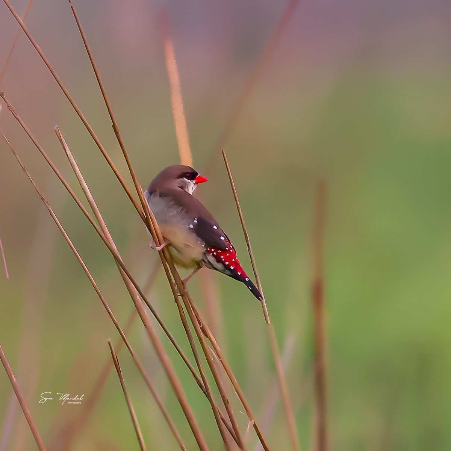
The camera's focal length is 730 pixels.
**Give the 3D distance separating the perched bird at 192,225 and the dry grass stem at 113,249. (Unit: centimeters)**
7.4

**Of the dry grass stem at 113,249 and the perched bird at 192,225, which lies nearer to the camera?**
dry grass stem

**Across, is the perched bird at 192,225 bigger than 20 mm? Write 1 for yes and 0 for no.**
1

